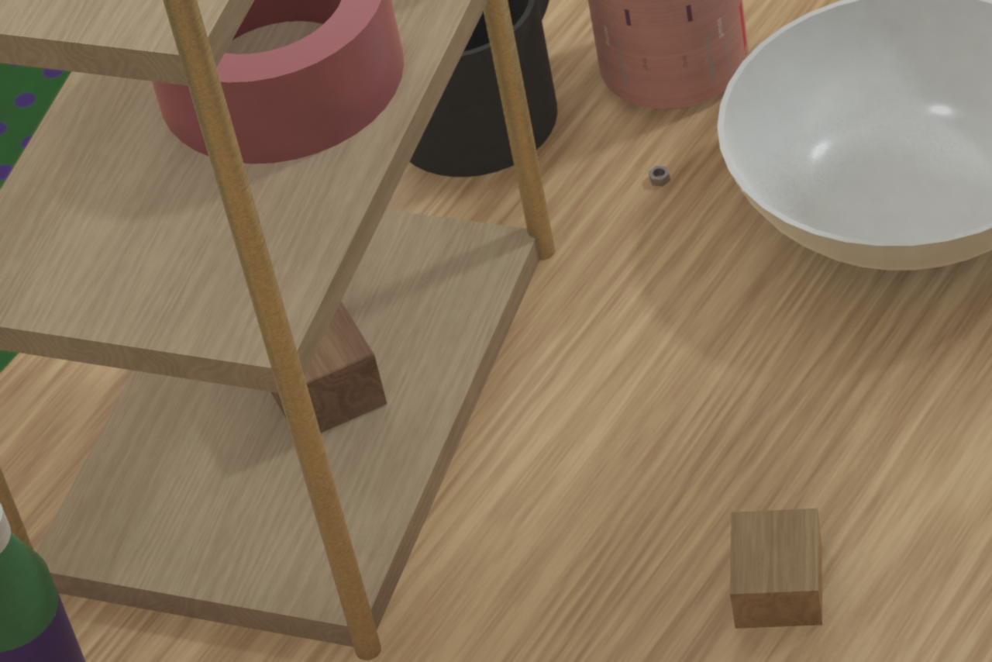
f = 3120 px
How far would I have to move to get from the nut located at (659, 172) to the block located at (776, 568) in a straight line? In metres, please. Answer: 0.29
Measure the straight-line distance from the spot at pixel (826, 114) to the spot at pixel (238, 35). In metres, please. Answer: 0.33
Is the block located at (776, 568) more in the foreground than the nut located at (659, 172)? Answer: yes
Not the pixel distance, the real one: how far is the spot at pixel (361, 586) from the bowl located at (870, 131)? In metres, please. Answer: 0.39
